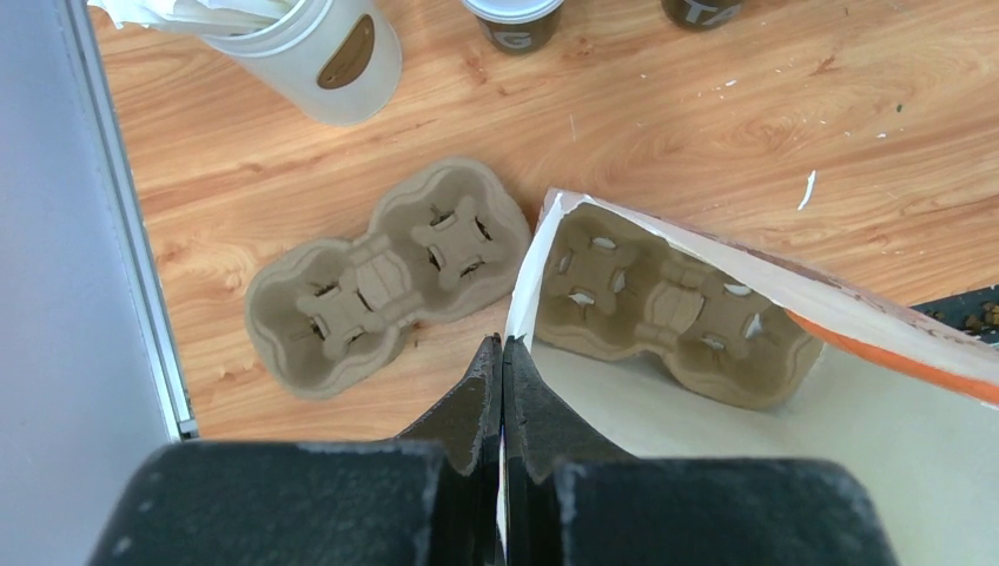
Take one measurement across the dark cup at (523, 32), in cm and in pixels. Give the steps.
Actual size ~ 5.4 cm
Opposite edges: (487, 37), (556, 28)
Size in the image = sqrt((556 - 487)**2 + (37 - 28)**2) = 70 px
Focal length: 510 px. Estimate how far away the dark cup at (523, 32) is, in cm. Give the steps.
Distance = focal length * actual size / size in the image = 510 * 5.4 / 70 = 39.3 cm
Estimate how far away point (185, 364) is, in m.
0.451
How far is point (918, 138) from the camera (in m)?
0.400
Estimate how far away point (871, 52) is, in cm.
40.2
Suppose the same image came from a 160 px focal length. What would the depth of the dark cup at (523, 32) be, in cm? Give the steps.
Distance = focal length * actual size / size in the image = 160 * 5.4 / 70 = 12.3 cm
